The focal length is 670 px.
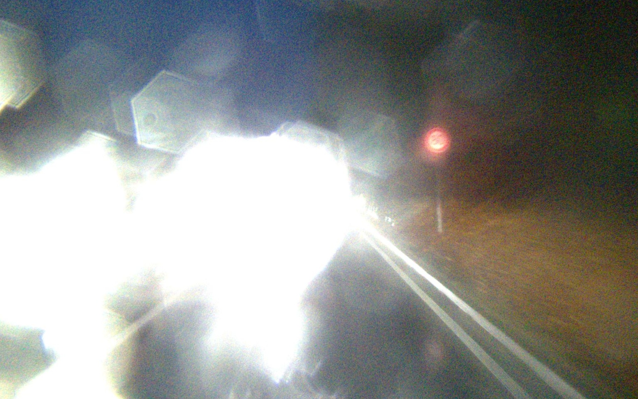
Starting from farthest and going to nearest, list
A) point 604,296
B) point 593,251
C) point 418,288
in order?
point 418,288
point 593,251
point 604,296

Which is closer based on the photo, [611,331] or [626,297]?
[611,331]

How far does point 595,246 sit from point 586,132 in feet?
22.1

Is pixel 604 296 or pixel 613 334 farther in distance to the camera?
pixel 604 296

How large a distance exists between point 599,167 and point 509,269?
3.37 meters

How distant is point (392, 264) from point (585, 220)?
3.98 m

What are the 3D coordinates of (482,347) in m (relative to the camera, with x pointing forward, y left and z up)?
(6.37, -1.56, -1.34)

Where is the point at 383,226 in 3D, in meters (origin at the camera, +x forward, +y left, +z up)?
(22.22, -2.14, -0.86)

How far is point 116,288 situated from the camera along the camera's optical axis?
8.14 metres

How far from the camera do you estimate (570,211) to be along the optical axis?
11.2 meters

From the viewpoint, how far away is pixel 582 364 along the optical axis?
5449 millimetres

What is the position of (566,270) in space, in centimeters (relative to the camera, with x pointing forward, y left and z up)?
(898, -334, -91)

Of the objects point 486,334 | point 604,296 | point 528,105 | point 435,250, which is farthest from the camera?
point 528,105

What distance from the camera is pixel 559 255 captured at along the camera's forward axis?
9745mm

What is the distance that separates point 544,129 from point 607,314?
11927mm

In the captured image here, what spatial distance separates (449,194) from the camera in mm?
21240

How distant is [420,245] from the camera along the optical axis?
52.3 feet

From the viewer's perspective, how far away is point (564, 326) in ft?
22.8

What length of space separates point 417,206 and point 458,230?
5.41 metres

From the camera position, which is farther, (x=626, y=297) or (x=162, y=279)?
(x=162, y=279)

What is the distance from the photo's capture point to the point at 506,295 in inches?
343

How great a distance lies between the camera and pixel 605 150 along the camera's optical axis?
42.8 ft

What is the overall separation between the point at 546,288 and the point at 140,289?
5311 mm
